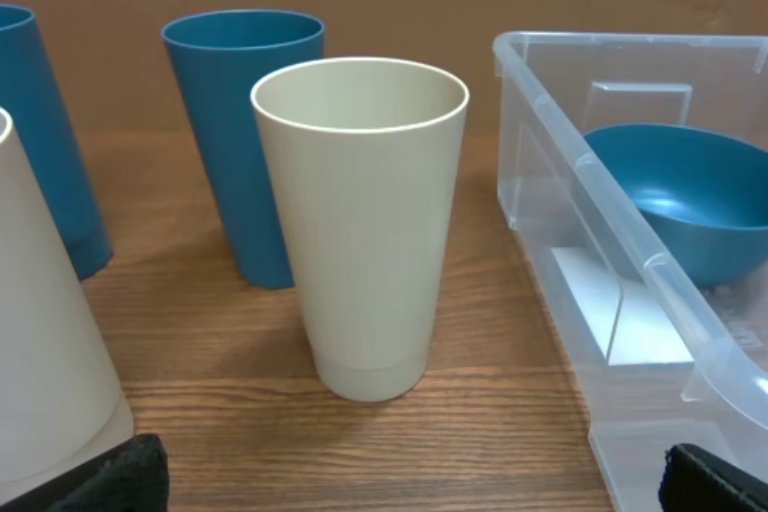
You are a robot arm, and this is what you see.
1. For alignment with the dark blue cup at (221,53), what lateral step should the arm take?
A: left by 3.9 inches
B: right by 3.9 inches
A
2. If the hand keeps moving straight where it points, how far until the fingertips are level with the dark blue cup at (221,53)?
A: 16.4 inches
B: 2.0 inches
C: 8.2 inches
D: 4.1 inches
C
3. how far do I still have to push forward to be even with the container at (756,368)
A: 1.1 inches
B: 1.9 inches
B
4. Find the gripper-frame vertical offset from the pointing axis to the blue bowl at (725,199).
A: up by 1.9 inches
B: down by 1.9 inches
B
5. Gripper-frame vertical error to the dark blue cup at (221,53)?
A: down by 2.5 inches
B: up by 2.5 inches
B
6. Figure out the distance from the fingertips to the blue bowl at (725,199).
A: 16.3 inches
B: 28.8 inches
A
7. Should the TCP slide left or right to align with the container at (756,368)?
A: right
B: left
A
